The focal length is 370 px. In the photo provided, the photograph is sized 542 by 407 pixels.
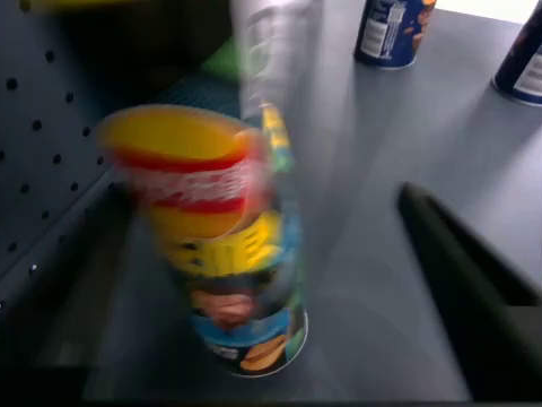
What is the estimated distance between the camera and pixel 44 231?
208 millimetres

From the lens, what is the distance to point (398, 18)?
362 mm

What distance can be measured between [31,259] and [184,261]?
0.438 ft

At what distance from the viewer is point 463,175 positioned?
302 millimetres

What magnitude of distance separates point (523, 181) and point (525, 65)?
0.446 feet

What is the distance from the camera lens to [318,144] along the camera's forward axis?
0.33 m

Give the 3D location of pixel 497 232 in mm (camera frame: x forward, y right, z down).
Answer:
(267, 157, 20)

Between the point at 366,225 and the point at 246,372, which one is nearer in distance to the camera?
the point at 246,372

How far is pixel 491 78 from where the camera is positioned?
0.39 m

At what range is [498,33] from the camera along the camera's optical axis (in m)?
0.45

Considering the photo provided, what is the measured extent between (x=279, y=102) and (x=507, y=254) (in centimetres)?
23.0

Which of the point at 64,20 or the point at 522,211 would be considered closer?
the point at 64,20

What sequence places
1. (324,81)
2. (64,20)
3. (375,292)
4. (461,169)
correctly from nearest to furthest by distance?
(64,20) < (375,292) < (461,169) < (324,81)

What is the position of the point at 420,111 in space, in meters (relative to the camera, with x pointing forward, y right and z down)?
(0.357, 0.139, -0.086)

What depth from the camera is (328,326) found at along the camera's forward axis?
0.22m

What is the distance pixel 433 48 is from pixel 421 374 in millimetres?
365

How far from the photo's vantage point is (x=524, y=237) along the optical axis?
0.864 feet

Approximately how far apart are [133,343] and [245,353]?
0.265 feet

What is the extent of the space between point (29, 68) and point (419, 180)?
27.3cm

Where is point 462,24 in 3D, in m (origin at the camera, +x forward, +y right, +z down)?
(0.467, 0.232, -0.218)

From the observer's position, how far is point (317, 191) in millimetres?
293

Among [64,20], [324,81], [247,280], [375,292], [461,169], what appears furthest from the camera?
[324,81]

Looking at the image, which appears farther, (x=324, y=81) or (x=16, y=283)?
(x=324, y=81)
